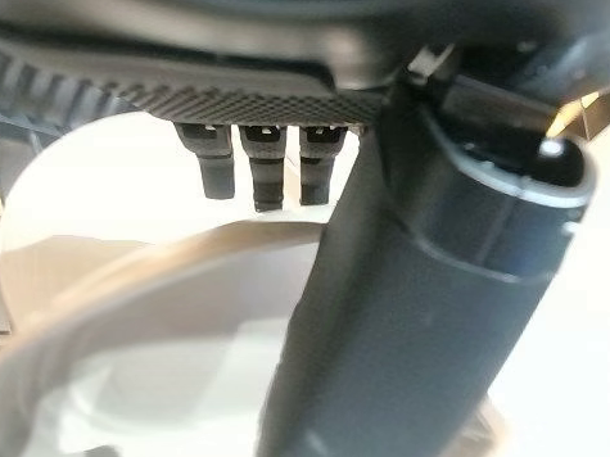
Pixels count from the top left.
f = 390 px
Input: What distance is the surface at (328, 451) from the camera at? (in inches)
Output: About 2.8 in.
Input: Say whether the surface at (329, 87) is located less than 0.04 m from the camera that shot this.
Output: Nope.
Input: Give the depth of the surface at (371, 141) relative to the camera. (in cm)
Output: About 6.1 cm.
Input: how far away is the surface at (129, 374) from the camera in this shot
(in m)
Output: About 0.132 m.
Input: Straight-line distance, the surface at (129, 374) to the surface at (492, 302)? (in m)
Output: About 0.122 m.
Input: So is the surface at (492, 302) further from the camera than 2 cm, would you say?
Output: Yep.
